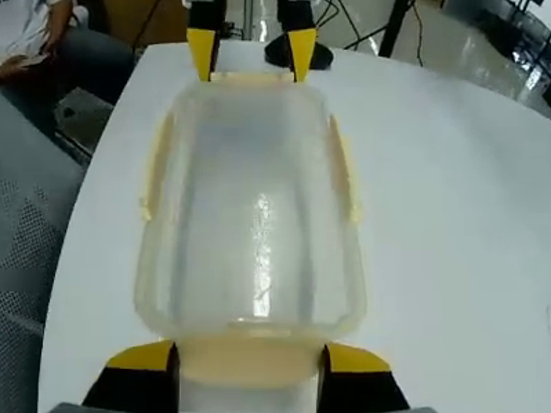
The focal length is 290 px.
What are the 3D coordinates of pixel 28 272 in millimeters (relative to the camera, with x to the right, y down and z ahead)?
(-233, 66, 198)

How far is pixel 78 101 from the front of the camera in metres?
1.194

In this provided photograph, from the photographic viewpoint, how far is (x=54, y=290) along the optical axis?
0.658 feet

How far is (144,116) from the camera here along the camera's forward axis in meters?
0.317

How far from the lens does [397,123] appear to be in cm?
35.8

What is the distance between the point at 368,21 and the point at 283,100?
275.3 centimetres

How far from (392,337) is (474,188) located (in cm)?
23.2

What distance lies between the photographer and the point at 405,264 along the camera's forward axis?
0.844 ft

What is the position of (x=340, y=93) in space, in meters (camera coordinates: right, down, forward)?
(0.092, -0.155, 0.374)

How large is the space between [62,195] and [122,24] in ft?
6.004

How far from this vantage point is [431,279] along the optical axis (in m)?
0.252

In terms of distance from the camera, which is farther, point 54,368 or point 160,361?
point 54,368

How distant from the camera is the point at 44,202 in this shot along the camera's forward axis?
22.3cm

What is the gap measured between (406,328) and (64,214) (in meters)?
0.352

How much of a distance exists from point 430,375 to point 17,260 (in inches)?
15.54

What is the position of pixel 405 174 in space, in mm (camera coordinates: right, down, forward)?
(152, -36, 314)

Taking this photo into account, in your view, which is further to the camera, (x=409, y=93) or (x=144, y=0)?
(x=144, y=0)

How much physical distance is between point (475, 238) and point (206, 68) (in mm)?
329

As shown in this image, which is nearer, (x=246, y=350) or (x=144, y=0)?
(x=246, y=350)

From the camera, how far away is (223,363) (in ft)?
0.353

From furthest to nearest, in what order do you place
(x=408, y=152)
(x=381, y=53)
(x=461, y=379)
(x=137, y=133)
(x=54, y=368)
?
(x=381, y=53), (x=408, y=152), (x=137, y=133), (x=461, y=379), (x=54, y=368)

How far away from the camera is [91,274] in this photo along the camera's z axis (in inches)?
8.52

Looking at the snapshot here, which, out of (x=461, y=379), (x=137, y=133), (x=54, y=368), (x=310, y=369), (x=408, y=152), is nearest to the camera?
(x=310, y=369)
